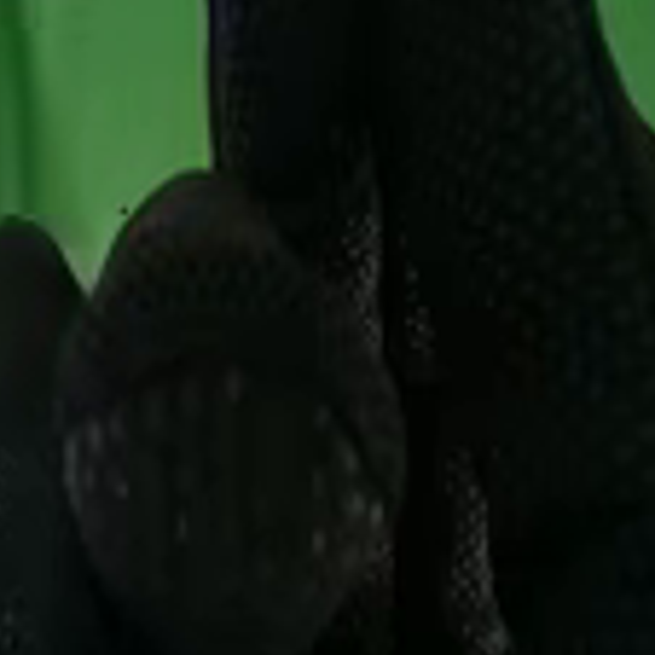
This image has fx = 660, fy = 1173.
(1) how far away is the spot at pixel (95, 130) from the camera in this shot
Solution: About 112.1 centimetres.
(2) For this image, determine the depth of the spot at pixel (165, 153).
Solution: Looks like 109.1 centimetres.
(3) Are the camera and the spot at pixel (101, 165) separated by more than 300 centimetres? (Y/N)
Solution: N
